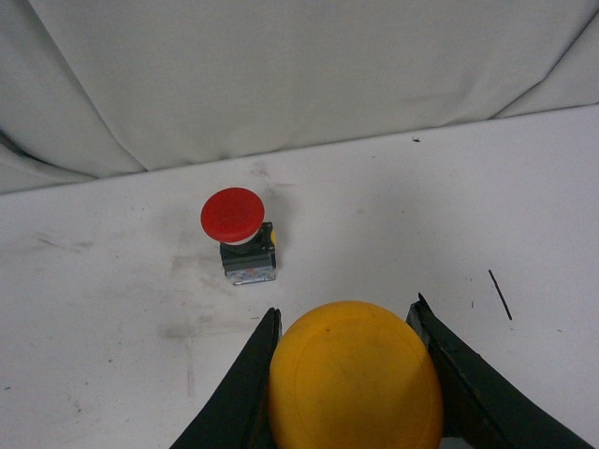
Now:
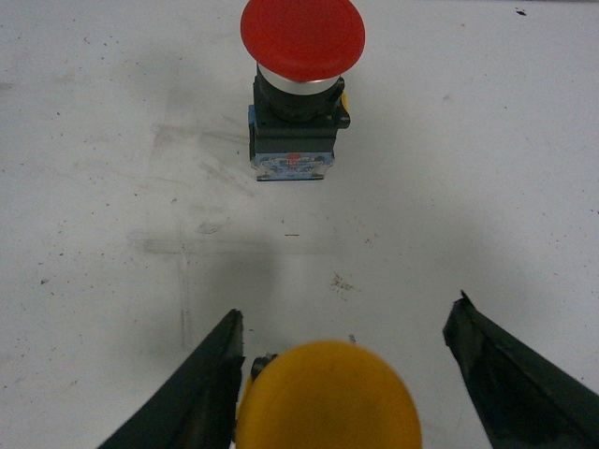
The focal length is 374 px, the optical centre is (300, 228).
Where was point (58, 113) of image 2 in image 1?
[117, 256]
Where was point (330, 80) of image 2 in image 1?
[251, 235]
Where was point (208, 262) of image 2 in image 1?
[204, 340]
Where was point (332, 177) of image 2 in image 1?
[281, 276]
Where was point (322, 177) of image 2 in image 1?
[273, 278]
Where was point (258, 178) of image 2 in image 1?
[234, 283]
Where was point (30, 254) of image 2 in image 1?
[103, 345]
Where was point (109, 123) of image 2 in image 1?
[145, 259]
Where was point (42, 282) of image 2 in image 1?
[109, 361]
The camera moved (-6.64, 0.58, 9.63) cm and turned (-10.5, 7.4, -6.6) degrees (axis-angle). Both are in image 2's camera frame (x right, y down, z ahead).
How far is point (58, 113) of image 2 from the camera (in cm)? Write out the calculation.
In image 1: (117, 256)
Lens distortion: small
With the camera's turn undone = (117, 256) rotated by (10.5, -7.4, 6.6) degrees = (53, 161)
Parallax in y = 161 − 113 = 48 px
Pixels from centre = 161 − 228 = -67 px
Depth = (focal length × move down − pixels from centre × move ahead) / parallax = (374 × 0.58 − (-67) × 9.63) / 48 = (216.92 − (-645.21)) / 48 = 862.13 / 48 = 18.0 cm
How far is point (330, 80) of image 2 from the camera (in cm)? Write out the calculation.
In image 1: (251, 235)
Lens distortion: small
With the camera's turn undone = (251, 235) rotated by (10.5, -7.4, 6.6) degrees = (203, 156)
Parallax in x = 203 − 330 = -127 px
Pixels from centre = 203 − 300 = -97 px
Depth = (focal length × move right − pixels from centre × move ahead) / parallax = (374 × (-6.64) − (-97) × 9.63) / (-127) = (-2483.36 − (-934.11)) / (-127) = -1549.25 / (-127) = 12.2 cm
